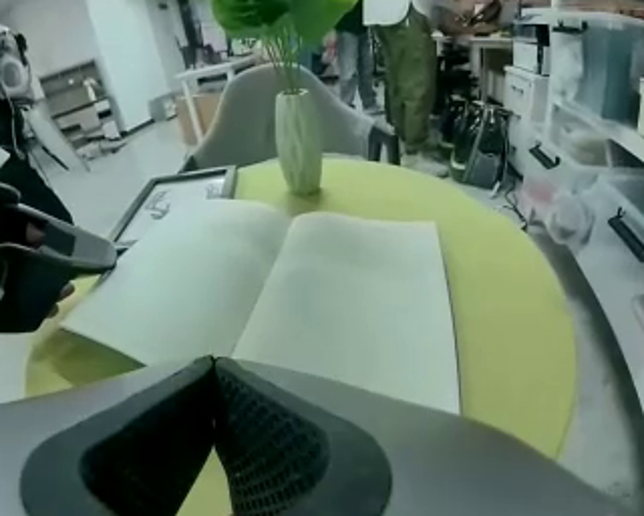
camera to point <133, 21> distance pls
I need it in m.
3.108 m

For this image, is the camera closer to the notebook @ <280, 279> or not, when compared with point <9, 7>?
yep

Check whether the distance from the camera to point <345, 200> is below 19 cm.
nope

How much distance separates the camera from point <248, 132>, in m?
0.815 m

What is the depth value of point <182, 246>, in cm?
25.4 cm

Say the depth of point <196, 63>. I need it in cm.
246.0 cm

